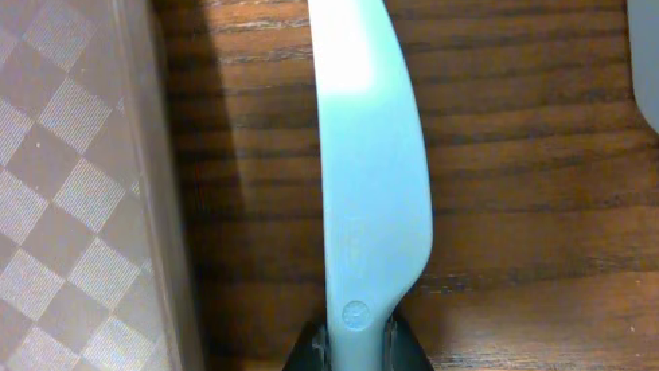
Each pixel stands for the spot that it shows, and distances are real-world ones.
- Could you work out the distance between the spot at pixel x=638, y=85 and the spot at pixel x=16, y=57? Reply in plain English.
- The straight-line distance between the spot at pixel x=638, y=85 and the spot at pixel x=16, y=57 is 0.134 metres.
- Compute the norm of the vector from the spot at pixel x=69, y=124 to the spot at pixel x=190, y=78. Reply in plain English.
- The distance of the spot at pixel x=69, y=124 from the spot at pixel x=190, y=78 is about 0.028 metres.
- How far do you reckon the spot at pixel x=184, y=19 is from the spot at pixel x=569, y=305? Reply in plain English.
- The straight-line distance between the spot at pixel x=184, y=19 and the spot at pixel x=569, y=305 is 0.106 metres.
